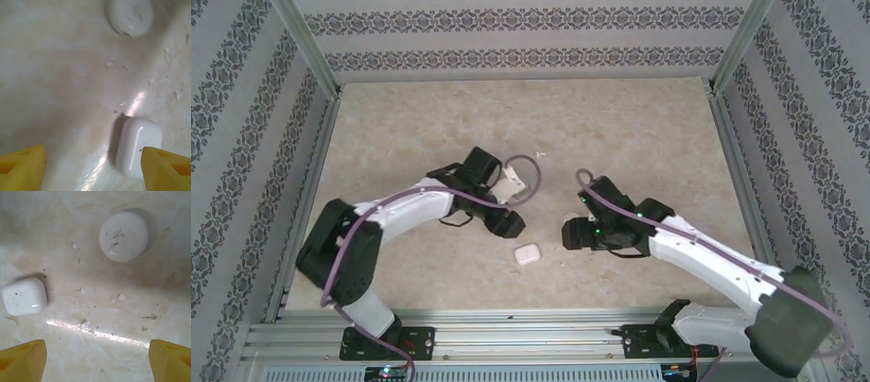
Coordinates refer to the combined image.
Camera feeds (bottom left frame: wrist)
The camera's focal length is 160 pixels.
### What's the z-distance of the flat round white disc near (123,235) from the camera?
About 151 mm

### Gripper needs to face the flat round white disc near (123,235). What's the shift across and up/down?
Right: 26 mm, up: 52 mm

